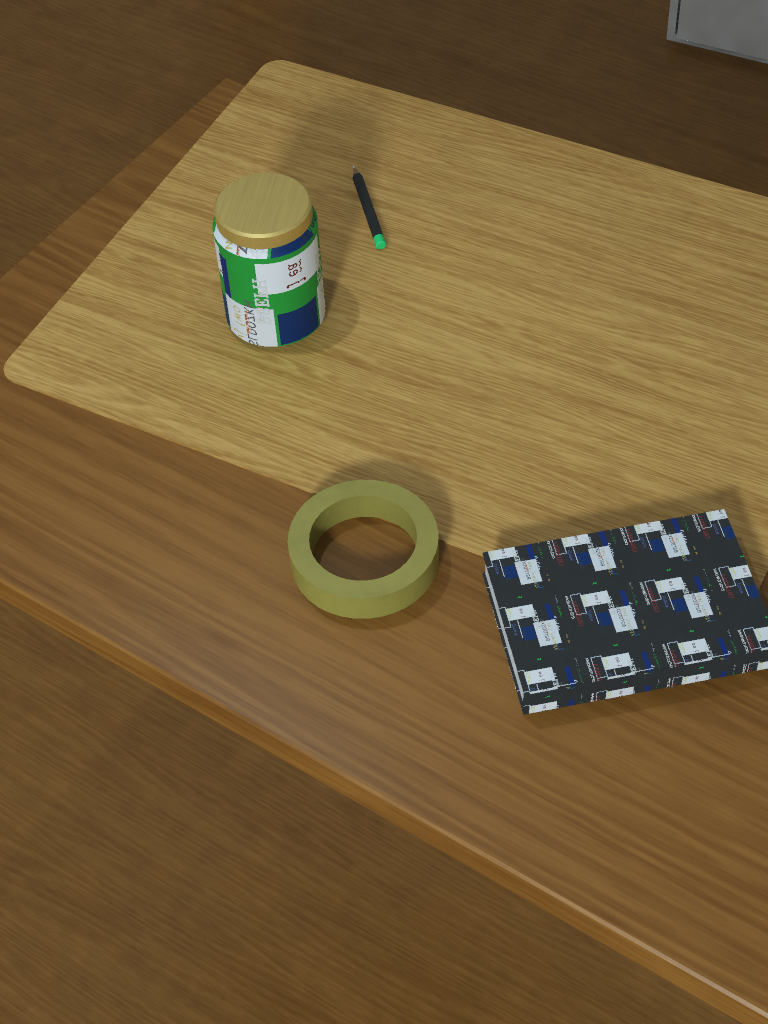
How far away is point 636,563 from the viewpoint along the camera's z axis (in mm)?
1196

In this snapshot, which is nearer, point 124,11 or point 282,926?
point 282,926

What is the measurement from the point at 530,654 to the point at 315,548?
0.188 meters

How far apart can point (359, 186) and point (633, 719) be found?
0.563 meters

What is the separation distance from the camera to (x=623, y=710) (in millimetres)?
1153

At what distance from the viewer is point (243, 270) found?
130.9 centimetres

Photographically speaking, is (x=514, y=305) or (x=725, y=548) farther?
(x=514, y=305)

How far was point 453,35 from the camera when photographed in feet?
9.947

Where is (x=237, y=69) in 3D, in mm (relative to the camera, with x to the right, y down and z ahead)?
(-253, -763, 2995)

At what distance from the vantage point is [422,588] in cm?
121.1

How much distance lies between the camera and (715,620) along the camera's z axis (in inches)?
45.81

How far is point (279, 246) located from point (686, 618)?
40.9cm

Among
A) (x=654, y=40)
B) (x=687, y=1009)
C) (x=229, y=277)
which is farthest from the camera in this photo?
(x=654, y=40)

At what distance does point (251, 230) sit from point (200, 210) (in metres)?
0.210

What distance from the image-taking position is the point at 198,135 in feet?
5.078

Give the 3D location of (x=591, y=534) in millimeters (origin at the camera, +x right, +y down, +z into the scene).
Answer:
(145, 16, 1214)

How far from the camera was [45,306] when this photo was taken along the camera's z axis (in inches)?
55.81
